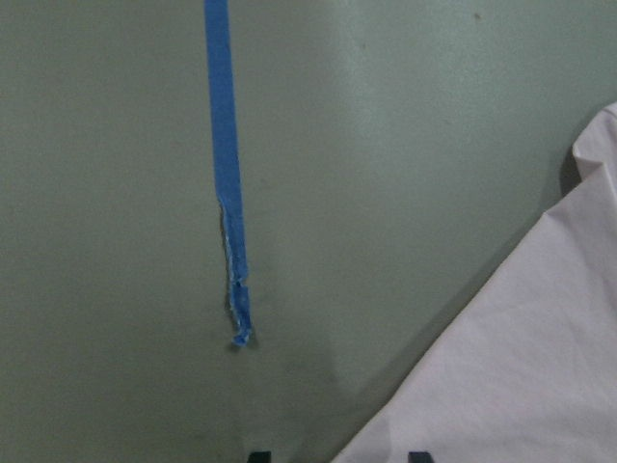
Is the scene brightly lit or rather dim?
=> Rather dim
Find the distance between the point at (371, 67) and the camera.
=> 0.199 m
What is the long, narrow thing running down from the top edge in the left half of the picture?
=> It is a strip of blue tape with a ragged lower end.
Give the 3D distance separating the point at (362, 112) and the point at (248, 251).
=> 0.078 m
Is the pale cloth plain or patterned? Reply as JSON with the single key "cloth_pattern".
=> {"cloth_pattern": "plain"}
